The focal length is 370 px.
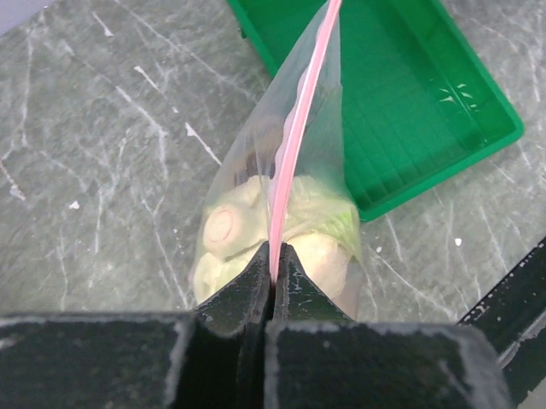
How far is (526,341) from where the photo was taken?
0.440 meters

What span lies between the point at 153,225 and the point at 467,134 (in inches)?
17.42

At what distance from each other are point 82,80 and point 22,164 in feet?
0.453

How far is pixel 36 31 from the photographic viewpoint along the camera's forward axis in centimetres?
54.2

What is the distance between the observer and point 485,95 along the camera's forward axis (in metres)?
0.458

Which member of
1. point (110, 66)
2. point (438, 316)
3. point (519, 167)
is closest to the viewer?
point (438, 316)

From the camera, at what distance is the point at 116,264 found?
1.560 ft

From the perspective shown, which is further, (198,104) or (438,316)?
(198,104)

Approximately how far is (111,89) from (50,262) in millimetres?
244

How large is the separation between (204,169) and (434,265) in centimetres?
32.7

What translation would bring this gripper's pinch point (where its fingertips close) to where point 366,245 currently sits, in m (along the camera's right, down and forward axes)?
(0.119, 0.035, 0.323)

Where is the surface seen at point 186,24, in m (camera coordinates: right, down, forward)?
(-0.124, -0.261, 0.540)

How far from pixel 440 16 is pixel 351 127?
0.595 ft

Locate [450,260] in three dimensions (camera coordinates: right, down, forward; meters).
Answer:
(0.233, 0.073, 0.466)

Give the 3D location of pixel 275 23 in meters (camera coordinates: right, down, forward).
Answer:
(0.005, -0.262, 0.533)

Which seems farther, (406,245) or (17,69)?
(17,69)

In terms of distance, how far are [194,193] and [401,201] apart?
261mm

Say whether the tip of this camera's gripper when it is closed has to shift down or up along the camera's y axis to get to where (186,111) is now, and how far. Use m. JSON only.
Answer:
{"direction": "up", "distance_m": 0.147}

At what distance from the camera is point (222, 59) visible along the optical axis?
0.528m

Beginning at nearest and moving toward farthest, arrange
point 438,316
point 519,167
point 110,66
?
point 438,316, point 519,167, point 110,66

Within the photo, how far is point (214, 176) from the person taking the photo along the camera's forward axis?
49.4 cm

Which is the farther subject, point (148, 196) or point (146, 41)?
point (146, 41)

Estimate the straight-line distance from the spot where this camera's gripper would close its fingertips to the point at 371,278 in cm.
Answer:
34.7

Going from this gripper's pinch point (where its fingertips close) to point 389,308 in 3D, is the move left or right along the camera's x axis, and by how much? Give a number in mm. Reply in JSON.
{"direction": "right", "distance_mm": 145}

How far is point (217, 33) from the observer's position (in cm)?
53.6

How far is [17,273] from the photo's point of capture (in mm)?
476

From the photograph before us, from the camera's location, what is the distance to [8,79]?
1.734ft
